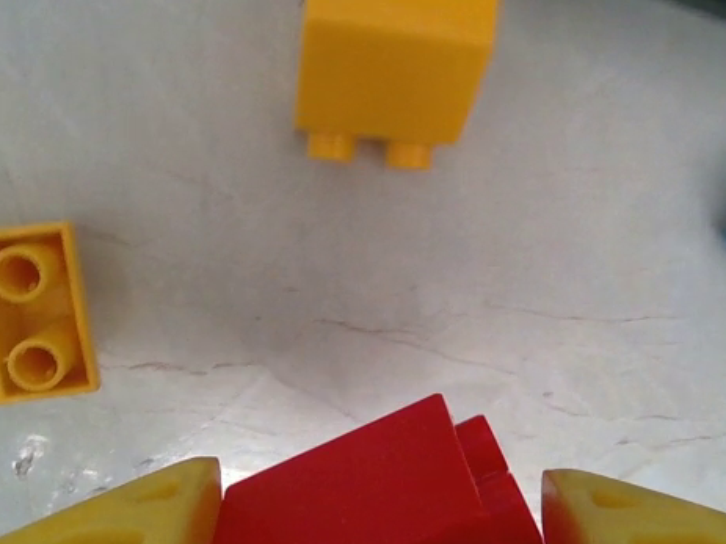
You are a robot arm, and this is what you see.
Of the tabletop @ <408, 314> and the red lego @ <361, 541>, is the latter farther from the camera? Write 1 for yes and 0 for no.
0
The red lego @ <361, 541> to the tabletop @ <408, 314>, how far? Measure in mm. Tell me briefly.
I get 70 mm.
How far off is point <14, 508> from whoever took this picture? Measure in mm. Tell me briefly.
It's 135 mm away.
